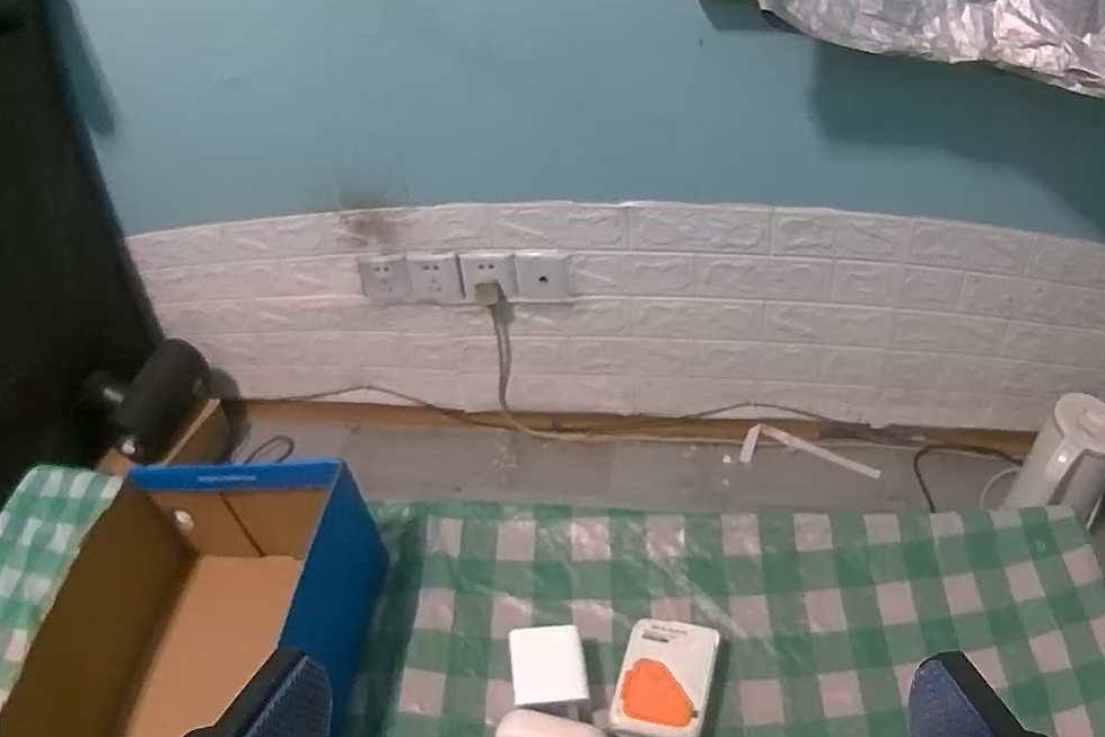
Which side edge of the frame is the white kettle closest to: right or left?
Right.
Drag the white kettle horizontally toward the nearest side edge of the frame. Which of its sides is at the front, right or left?
Right.
